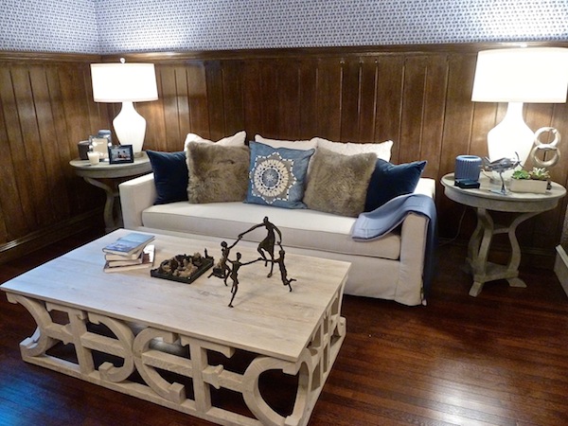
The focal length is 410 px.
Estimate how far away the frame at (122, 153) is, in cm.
355.6
